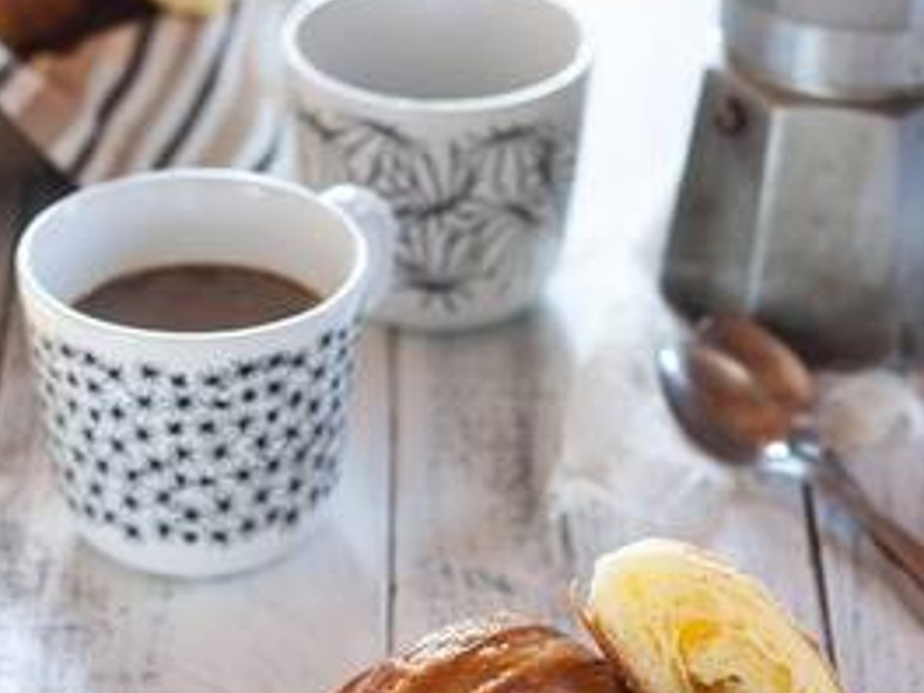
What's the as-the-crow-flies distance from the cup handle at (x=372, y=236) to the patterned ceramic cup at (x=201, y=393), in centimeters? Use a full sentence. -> A string stretched from the cup handle at (x=372, y=236) to the patterned ceramic cup at (x=201, y=393) would measure 6.9 centimetres.
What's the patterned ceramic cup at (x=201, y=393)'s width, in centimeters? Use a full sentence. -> The real-world width of the patterned ceramic cup at (x=201, y=393) is close to 6.8 centimetres.
